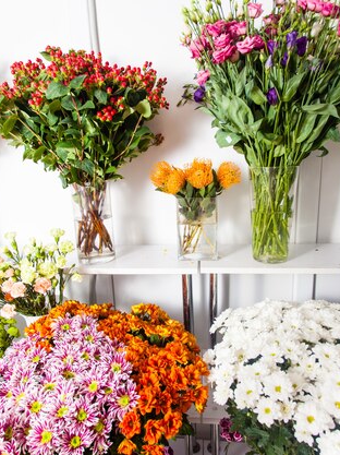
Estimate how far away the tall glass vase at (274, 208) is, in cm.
81.9
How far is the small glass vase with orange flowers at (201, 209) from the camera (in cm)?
82.6
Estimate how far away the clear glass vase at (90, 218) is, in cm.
89.9
